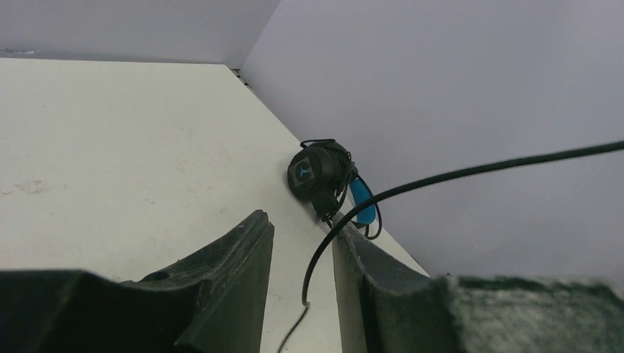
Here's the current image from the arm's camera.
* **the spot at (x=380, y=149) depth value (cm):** 74.2
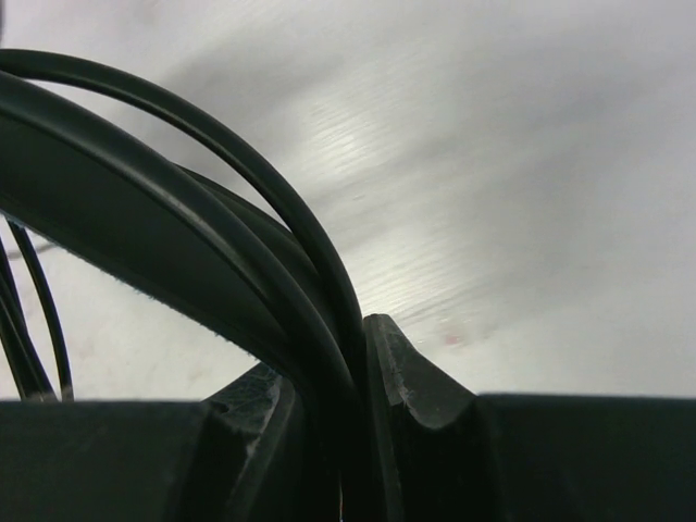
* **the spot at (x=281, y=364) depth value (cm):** 8.2
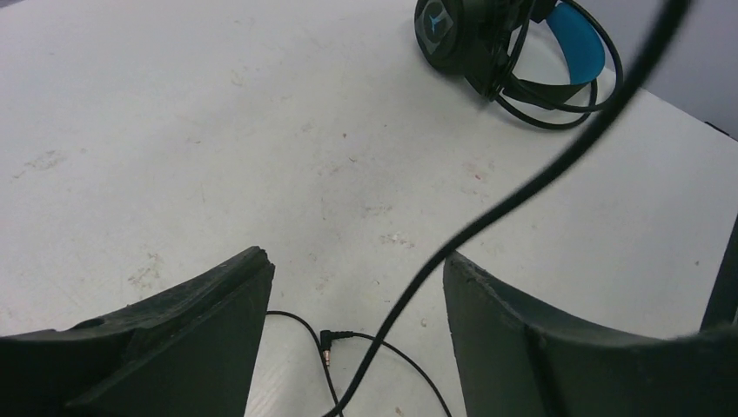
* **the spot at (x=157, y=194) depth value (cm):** 30.6
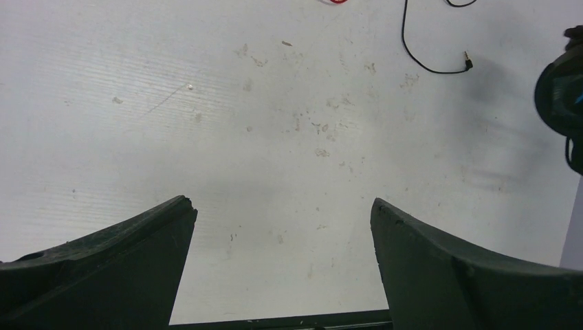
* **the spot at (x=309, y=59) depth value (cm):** 36.5
